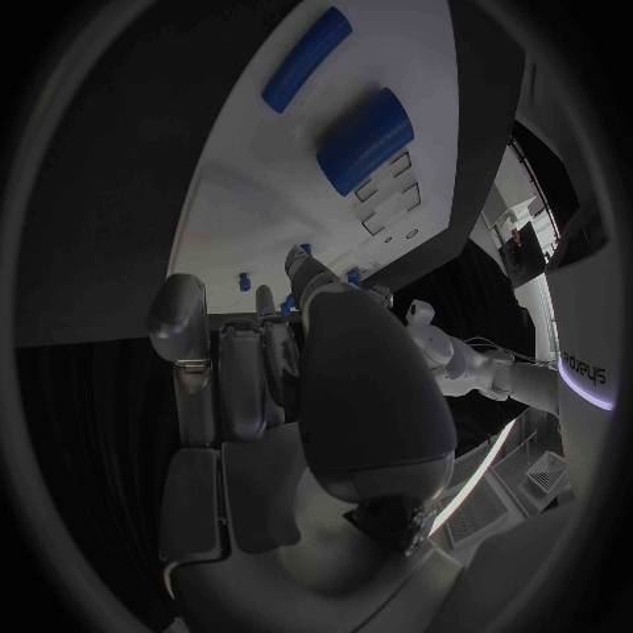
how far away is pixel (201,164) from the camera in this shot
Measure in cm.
Depth: 8.5 centimetres.
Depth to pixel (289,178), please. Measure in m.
Somewhere near 0.121 metres.
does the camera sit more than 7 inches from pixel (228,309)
Yep.
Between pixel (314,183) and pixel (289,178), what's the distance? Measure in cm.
The distance is about 2.3 centimetres.
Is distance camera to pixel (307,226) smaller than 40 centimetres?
Yep.
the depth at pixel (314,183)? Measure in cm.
Close to 13.3 centimetres.
